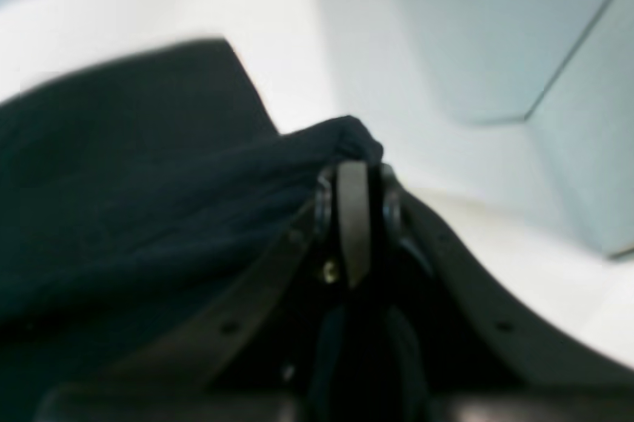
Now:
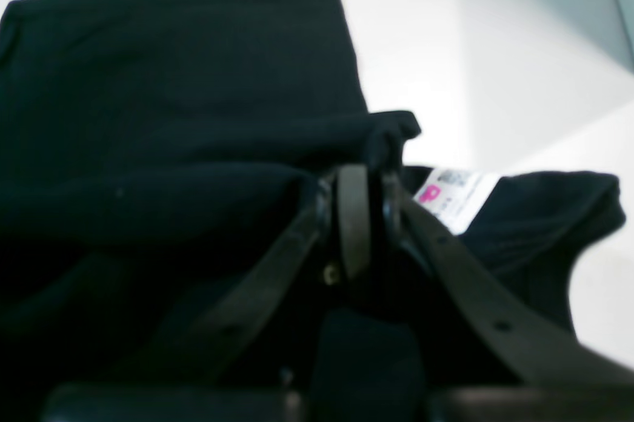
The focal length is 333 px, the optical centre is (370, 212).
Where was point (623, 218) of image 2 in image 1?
out of view
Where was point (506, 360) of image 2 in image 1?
on the gripper
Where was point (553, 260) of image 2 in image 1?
out of view
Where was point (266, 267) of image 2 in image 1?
on the gripper
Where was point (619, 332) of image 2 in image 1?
out of view
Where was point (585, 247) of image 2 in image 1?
out of view
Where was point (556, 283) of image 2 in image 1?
out of view
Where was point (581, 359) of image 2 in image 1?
on the gripper
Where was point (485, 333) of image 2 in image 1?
on the gripper
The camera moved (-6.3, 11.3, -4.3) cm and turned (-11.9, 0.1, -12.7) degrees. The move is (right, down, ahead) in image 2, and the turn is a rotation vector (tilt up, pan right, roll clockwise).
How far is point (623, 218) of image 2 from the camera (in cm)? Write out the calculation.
Same point in image 1: out of view, so can't triangulate
Depth by eye: about 19.6 cm
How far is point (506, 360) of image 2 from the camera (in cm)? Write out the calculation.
Same point in image 1: it moves with the camera, so can't triangulate
Depth by eye: about 5.0 cm
